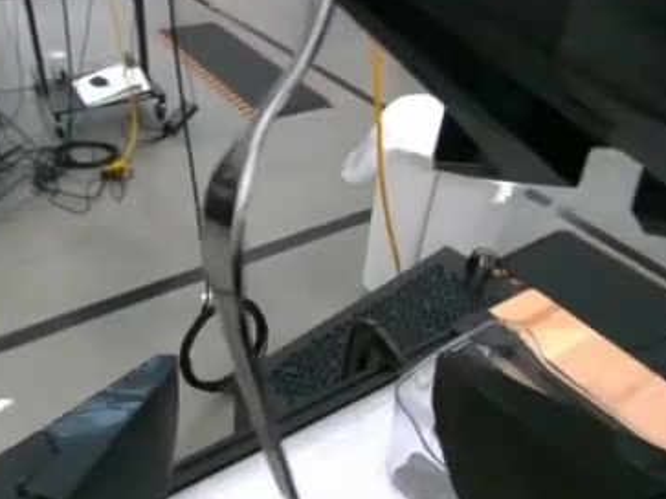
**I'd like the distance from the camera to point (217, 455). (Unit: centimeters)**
53.3 centimeters, roughly.

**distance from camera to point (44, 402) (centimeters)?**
It's roughly 154.0 centimeters from the lens.

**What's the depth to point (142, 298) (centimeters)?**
It's about 193.6 centimeters away.

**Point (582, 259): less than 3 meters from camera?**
yes

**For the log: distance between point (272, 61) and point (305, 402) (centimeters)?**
Looks like 343.1 centimeters.

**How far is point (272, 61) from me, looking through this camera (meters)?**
That's 3.741 meters.

